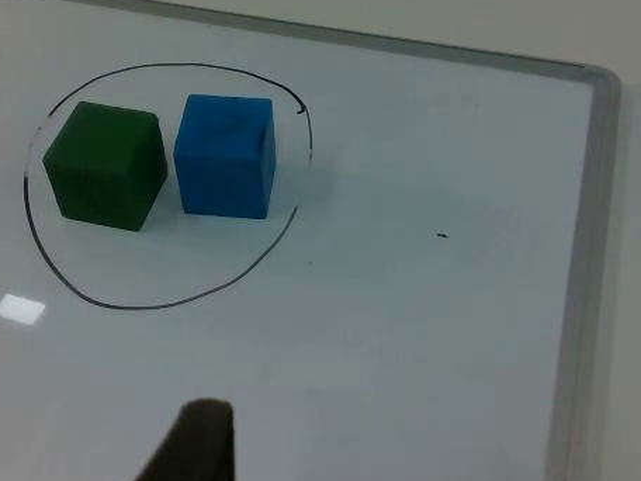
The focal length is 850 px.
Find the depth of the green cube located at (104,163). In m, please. The depth is 0.451 meters.
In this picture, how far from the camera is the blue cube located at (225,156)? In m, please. Maybe 0.450 meters.
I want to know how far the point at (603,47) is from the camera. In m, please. Looks like 0.597 meters.
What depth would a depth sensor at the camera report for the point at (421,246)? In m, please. 0.478 meters from the camera.
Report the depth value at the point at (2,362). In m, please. The camera is 0.432 meters from the point at (2,362).
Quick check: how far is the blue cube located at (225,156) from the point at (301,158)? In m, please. It comes to 0.084 meters.
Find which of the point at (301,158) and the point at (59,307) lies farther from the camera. Farther: the point at (301,158)
